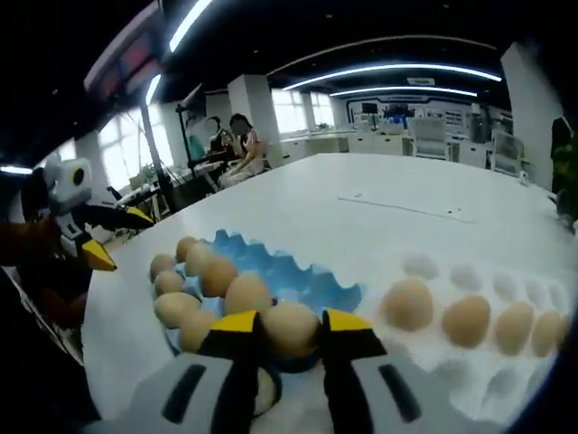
Which would the camera see as farther away: the spot at (x=368, y=332) or the spot at (x=181, y=117)? -> The spot at (x=181, y=117)
Which would the camera see as farther away: the spot at (x=160, y=361) or the spot at (x=247, y=157)? -> The spot at (x=247, y=157)
Which would the camera see as farther away: the spot at (x=156, y=105) or the spot at (x=445, y=238)? -> The spot at (x=156, y=105)
From the camera, how far is the spot at (x=265, y=268)? No need to be exact. -> 21cm
